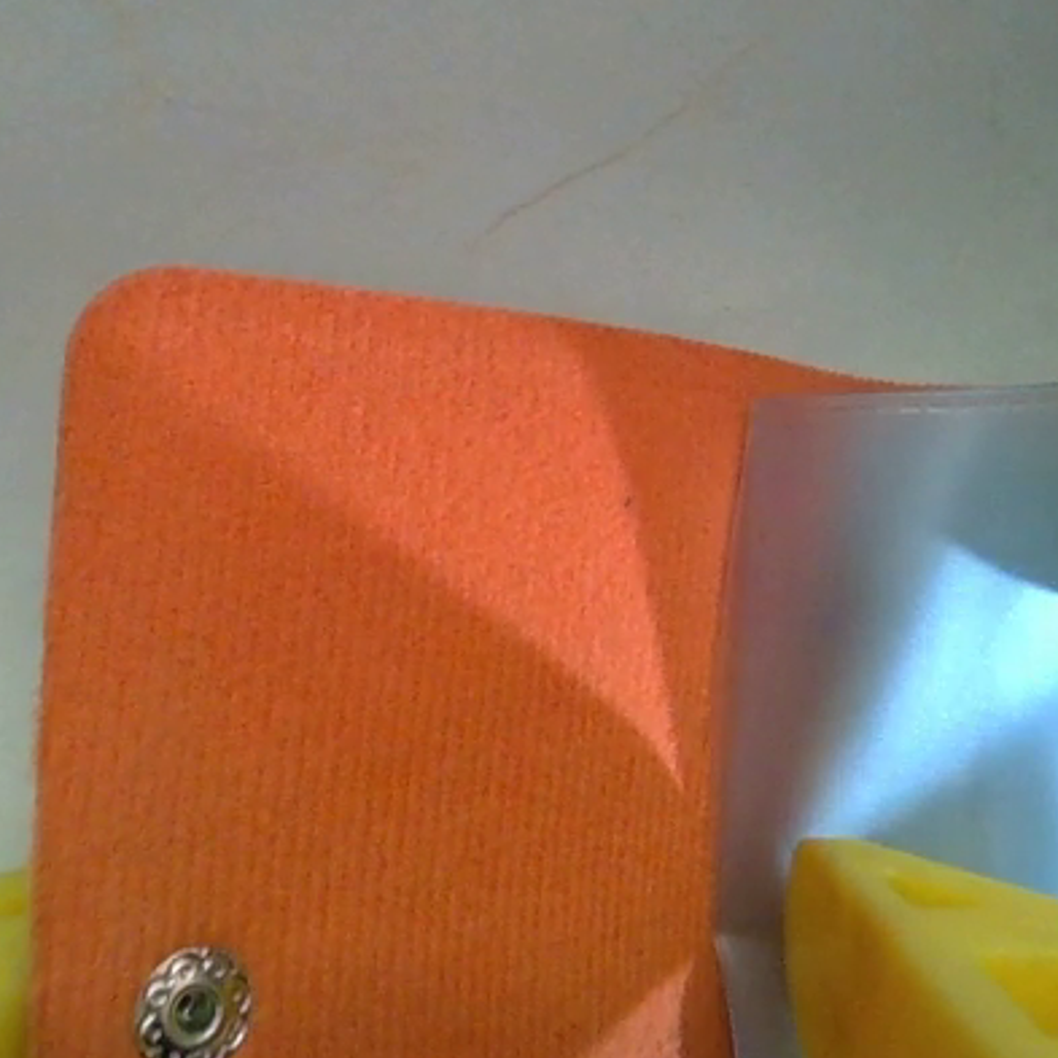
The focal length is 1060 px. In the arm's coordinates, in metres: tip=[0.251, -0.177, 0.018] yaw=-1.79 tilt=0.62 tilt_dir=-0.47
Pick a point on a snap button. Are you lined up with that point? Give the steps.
Snap button: at (192, 1013)
Where the gripper would land if lowered straight down: (471, 898)
Error right in the image ≈ -0.023 m
Error up in the image ≈ -0.002 m
Image right, in the arm's axes = (cos(yaw), sin(yaw)) = (cos(-1.79), sin(-1.79)) = (-0.217, -0.976)
Image up, in the arm's axes = (-sin(yaw), cos(yaw)) = (0.976, -0.217)
Move = error right × image right + error up × image up = -0.023 × (-0.217, -0.976) + (-0.002) × (0.976, -0.217) = (0.003, 0.023) m
Goal = tip + move = (0.251, -0.177) + (0.003, 0.023) = (0.254, -0.154) m
Length of the move = √(0.003² + 0.023²) = 0.023 m
Lined up (within 0.02 m)? 0.023 ≥ 0.02, so no
